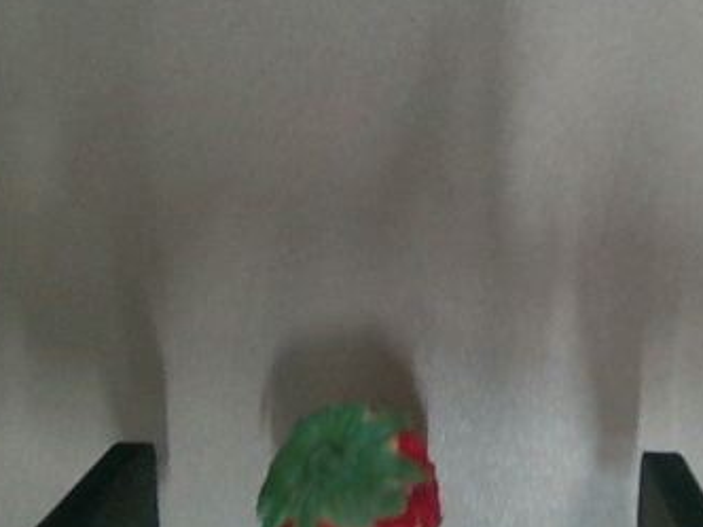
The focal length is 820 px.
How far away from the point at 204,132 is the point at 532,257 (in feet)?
0.207

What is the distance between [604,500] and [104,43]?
12.5 centimetres

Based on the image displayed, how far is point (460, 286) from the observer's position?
0.151 meters

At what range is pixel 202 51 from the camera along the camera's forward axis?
0.477 ft

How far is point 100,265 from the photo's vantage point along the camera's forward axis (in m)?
0.154

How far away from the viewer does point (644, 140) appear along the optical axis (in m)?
0.143

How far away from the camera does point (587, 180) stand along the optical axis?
0.146 meters

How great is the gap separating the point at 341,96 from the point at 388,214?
0.023 meters

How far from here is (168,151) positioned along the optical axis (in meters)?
0.149

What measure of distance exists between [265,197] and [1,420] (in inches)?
2.51

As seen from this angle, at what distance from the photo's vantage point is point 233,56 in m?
0.145

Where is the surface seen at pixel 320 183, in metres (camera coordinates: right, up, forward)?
(-0.005, 0.015, 0.149)

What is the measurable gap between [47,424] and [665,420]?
0.378 ft

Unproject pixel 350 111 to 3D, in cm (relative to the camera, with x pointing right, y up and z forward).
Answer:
(0.0, 2.7, 14.6)

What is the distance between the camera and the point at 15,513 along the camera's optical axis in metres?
0.165

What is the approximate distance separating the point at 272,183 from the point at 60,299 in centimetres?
4.4

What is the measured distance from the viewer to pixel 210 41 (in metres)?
0.145

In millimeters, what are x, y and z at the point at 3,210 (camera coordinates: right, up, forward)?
(-61, 10, 153)
